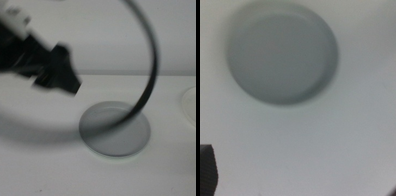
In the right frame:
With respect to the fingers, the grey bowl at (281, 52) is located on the left.
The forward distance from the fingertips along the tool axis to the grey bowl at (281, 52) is 12 in.
